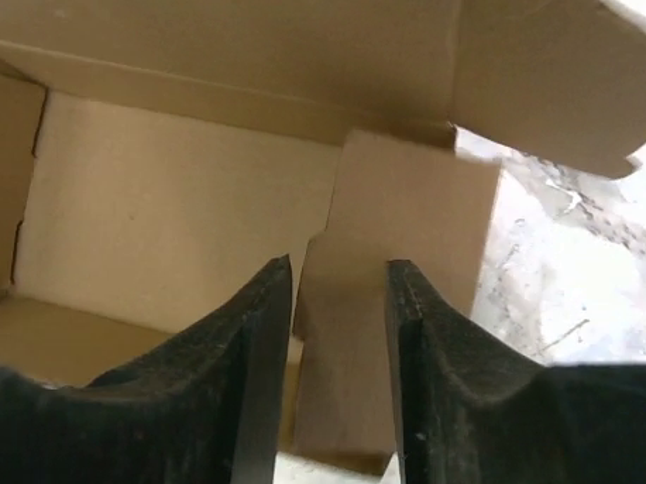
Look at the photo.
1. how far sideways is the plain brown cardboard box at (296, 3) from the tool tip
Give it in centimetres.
0.6 cm to the left.
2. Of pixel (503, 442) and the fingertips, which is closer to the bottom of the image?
Pixel (503, 442).
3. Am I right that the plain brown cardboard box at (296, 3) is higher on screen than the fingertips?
Yes.
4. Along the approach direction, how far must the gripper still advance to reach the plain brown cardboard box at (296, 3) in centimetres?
~2.0 cm.
